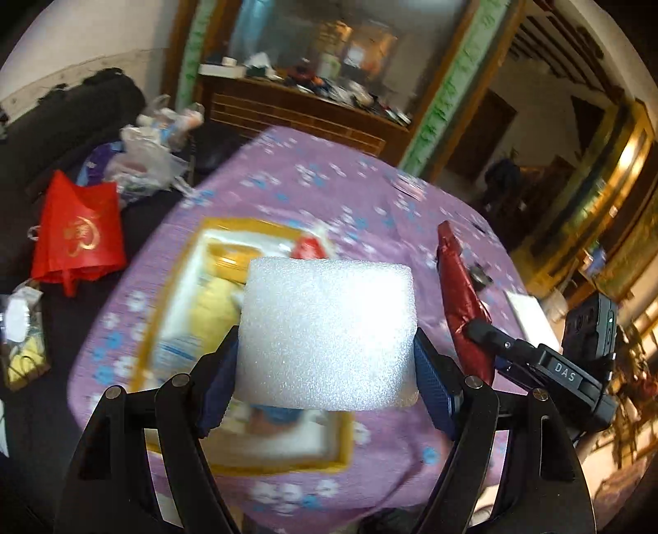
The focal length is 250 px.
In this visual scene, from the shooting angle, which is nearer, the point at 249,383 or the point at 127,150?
the point at 249,383

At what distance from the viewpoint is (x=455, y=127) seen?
1.132m

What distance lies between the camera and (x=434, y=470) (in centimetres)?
18.9

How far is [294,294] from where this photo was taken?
10.8cm

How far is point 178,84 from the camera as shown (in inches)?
40.86

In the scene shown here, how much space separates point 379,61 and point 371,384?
5.052 feet

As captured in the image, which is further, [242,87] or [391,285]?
[242,87]

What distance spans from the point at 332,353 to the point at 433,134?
1571mm

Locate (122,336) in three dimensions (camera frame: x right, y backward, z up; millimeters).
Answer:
(-207, -191, -69)

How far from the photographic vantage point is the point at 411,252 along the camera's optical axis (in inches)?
18.41

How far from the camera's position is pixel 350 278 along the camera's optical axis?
4.45 inches

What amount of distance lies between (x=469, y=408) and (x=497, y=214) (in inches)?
143.87

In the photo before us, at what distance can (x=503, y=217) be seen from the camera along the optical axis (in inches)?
110.29

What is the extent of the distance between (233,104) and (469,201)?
3.361m

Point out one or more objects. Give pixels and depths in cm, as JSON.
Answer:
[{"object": "yellow-rimmed tray", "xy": [345, 447], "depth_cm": 16.8}, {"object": "white rectangular block", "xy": [326, 335], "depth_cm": 10.2}, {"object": "purple flowered tablecloth", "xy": [370, 197], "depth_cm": 58.1}]

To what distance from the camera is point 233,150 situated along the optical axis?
112.0cm

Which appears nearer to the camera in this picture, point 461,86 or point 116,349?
point 116,349

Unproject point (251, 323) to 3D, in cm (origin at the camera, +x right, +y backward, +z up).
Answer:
(-3.1, -10.2, -2.3)
